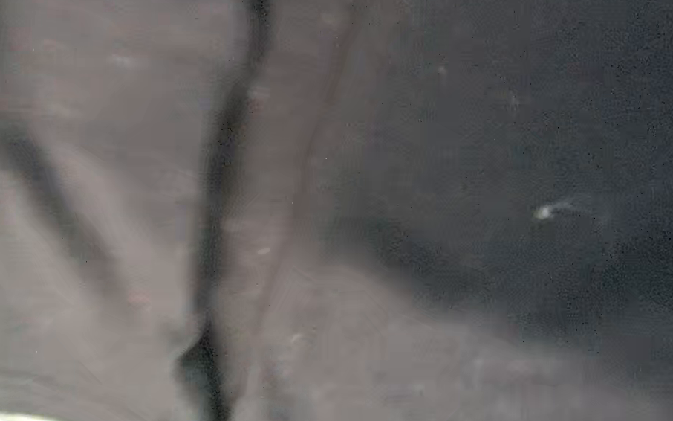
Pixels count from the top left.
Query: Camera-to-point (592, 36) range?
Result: 9.7 centimetres
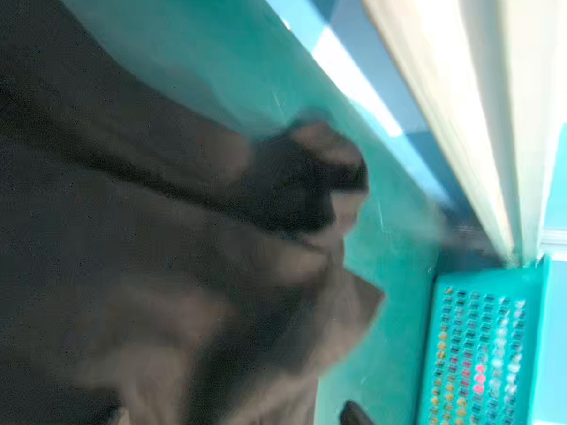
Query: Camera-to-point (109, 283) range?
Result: 8.3 centimetres
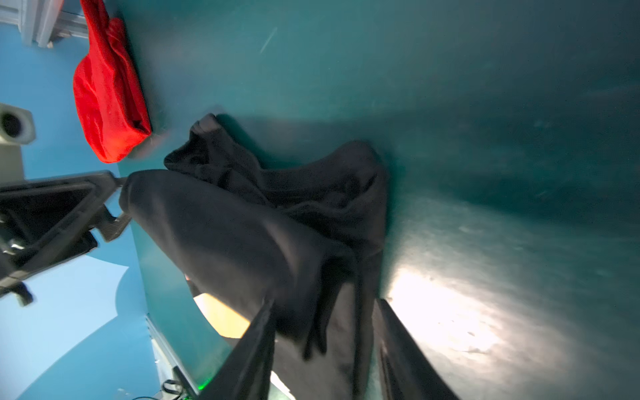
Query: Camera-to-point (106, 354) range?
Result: 63.8 centimetres
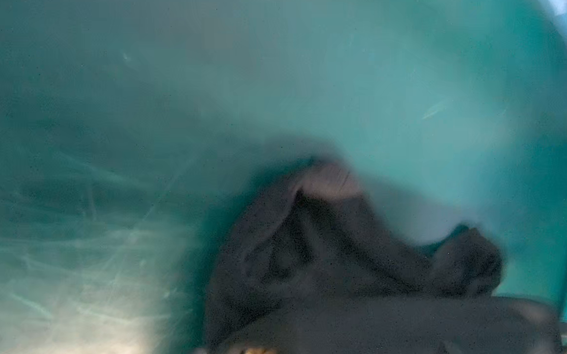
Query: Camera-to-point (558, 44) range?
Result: 29.4 centimetres
